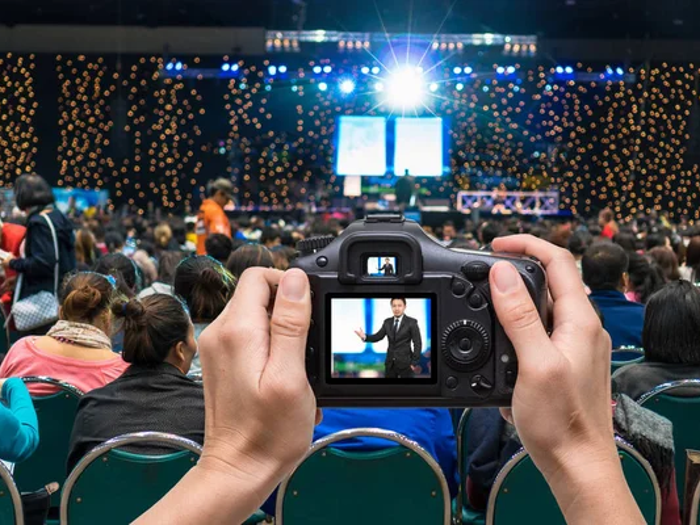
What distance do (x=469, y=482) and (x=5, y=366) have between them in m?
1.48

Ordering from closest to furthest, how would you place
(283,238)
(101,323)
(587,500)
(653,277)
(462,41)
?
1. (587,500)
2. (101,323)
3. (653,277)
4. (283,238)
5. (462,41)

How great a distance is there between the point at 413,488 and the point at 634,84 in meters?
18.0

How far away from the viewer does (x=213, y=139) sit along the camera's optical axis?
19.6 meters

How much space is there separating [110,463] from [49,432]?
0.85 meters

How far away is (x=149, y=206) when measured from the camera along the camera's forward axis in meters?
19.1

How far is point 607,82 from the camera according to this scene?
18.2 metres

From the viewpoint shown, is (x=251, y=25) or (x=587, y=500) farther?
(x=251, y=25)

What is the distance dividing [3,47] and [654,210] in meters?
13.2

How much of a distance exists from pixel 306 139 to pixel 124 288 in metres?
15.8

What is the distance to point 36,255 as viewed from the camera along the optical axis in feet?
16.8

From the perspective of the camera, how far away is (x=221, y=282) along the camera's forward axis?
353 cm

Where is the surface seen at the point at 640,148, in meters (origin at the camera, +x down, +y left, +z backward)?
(-2.21, -5.63, -18.74)

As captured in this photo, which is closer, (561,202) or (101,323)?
(101,323)

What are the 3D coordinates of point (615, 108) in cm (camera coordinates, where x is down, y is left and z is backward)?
(-303, -520, -1893)

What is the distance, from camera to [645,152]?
739 inches

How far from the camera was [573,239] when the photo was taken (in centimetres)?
678

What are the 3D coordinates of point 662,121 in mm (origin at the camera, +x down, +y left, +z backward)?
(-2725, -6032, -18627)

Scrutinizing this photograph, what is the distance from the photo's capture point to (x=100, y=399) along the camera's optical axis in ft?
7.73

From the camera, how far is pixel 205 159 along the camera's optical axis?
19586mm

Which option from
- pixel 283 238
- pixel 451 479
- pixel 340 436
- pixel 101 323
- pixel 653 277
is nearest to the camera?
pixel 340 436

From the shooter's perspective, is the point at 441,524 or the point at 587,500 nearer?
the point at 587,500

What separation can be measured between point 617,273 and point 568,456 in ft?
12.5
